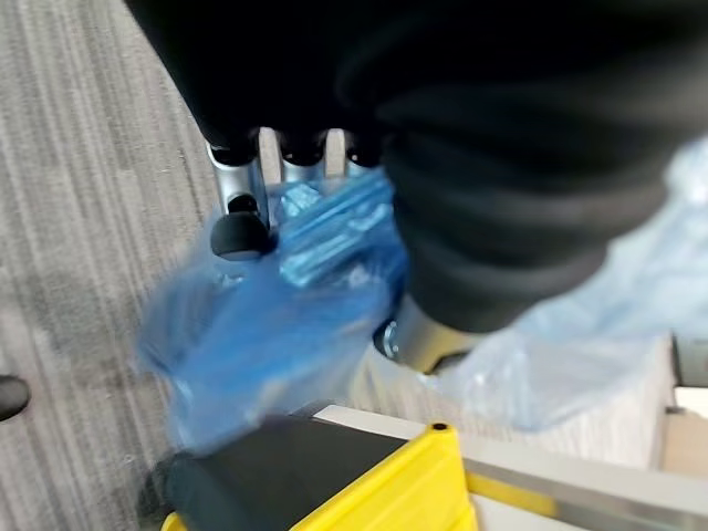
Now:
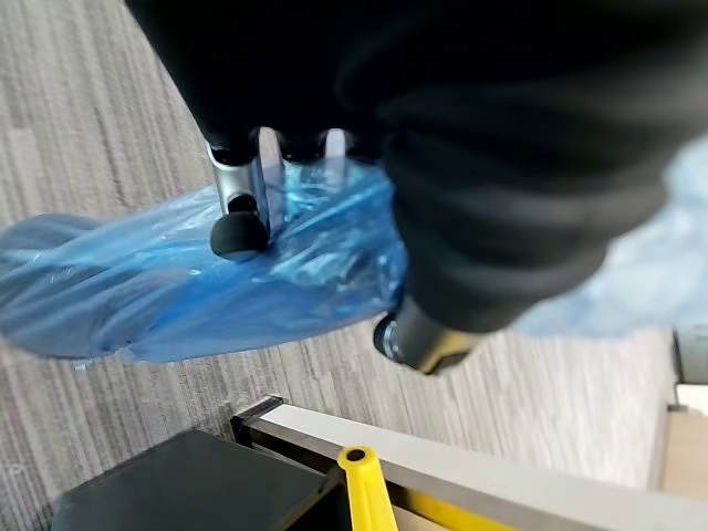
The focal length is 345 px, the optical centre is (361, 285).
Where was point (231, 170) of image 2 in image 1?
on the gripper
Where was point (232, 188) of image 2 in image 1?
on the gripper
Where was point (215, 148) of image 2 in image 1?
on the gripper
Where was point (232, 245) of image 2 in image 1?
on the gripper
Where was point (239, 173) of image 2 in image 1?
on the gripper
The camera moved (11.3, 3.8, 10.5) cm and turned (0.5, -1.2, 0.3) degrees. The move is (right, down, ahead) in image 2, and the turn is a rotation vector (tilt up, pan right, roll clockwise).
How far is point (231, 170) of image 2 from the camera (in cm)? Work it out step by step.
In image 1: it moves with the camera, so can't triangulate
Depth by eye ≈ 13.2 cm
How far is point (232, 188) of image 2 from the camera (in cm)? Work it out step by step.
In image 1: it moves with the camera, so can't triangulate
Depth by eye ≈ 13.7 cm
